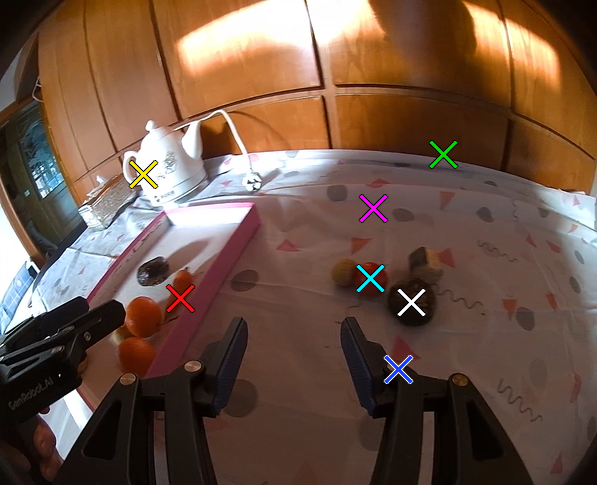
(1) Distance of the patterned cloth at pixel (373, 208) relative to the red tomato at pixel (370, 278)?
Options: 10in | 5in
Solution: 5in
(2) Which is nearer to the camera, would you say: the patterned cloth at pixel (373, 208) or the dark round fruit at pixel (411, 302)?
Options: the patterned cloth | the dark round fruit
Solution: the dark round fruit
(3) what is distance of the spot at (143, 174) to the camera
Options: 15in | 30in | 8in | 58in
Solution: 15in
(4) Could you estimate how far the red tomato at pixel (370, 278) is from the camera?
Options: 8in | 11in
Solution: 8in
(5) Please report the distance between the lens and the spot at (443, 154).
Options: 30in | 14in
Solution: 14in
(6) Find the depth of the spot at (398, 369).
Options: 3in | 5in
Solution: 3in
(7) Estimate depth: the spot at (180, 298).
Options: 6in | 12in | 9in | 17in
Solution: 9in
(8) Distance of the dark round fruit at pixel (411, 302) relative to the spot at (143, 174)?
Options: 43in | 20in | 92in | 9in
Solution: 20in
